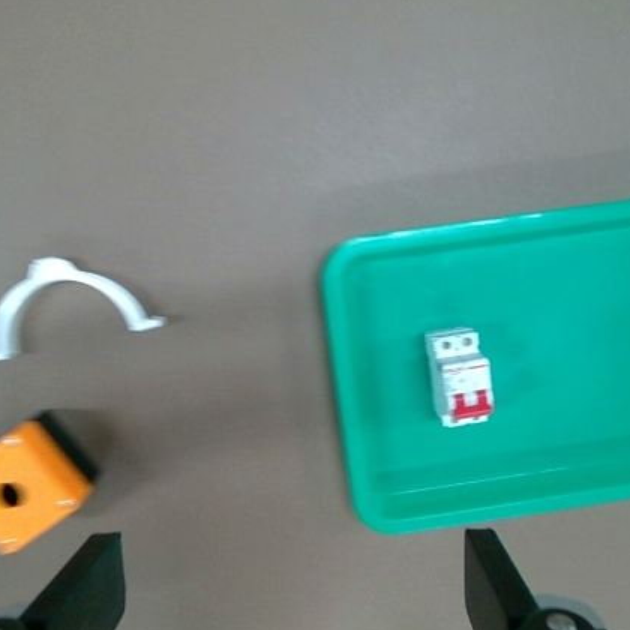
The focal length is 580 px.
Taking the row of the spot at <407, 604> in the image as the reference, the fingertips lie above it.
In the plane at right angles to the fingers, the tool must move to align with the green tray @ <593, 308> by 10 inches to the right and 1 inch up.
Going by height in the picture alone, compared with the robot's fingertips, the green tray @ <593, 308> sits higher.
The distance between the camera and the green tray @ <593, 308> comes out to 20 inches.
